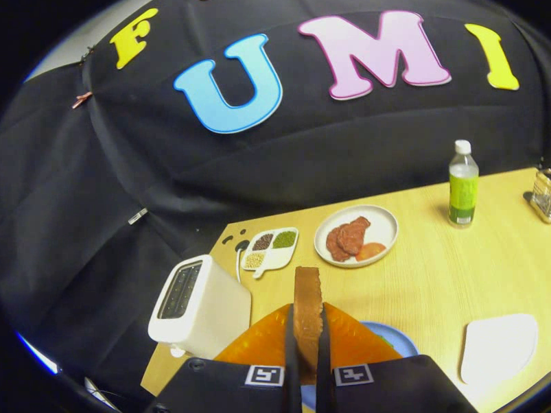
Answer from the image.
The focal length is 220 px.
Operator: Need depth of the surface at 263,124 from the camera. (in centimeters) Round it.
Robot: 62
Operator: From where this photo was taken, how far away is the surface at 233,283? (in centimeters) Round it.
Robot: 43
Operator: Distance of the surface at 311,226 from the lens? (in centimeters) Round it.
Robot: 64
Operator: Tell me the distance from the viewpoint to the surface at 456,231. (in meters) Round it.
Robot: 0.38
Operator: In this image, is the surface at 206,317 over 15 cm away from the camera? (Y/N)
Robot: Y
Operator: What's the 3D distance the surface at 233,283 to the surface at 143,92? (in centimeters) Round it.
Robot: 81
